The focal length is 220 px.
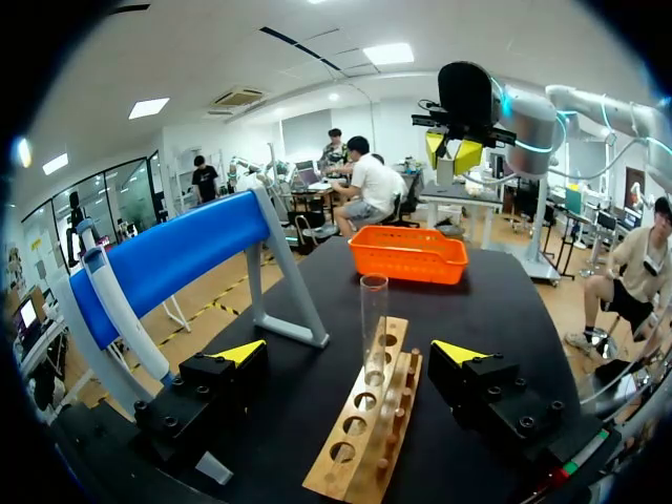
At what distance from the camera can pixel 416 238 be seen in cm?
62.1

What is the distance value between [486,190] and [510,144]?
6.156ft

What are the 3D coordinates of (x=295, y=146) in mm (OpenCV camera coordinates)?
(-1438, -3281, 5590)

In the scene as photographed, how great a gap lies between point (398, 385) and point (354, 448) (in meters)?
0.118

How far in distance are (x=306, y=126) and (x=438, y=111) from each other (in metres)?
6.224

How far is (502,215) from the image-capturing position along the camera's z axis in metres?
3.773

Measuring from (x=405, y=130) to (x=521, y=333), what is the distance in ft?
17.047

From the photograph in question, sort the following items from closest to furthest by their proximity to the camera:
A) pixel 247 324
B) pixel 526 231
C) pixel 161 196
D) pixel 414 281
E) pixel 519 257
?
pixel 247 324 → pixel 414 281 → pixel 519 257 → pixel 526 231 → pixel 161 196

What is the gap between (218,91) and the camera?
7.613ft

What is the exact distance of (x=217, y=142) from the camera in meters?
3.957

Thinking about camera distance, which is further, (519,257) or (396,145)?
(396,145)

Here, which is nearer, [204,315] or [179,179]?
[204,315]

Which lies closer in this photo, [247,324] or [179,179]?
[247,324]

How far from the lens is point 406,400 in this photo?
0.663ft

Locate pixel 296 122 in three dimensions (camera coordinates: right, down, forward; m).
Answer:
(-1.388, -3.906, 5.221)

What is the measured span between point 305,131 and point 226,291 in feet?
16.629

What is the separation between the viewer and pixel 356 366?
325 millimetres

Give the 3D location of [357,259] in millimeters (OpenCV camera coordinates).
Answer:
(28, -6, 561)

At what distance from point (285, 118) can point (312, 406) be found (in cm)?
655.9

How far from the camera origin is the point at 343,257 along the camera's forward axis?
0.682 meters

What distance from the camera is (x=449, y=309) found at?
0.423m

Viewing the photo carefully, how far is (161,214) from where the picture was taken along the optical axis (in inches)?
155.90

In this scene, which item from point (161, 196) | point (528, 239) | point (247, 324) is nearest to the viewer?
point (247, 324)
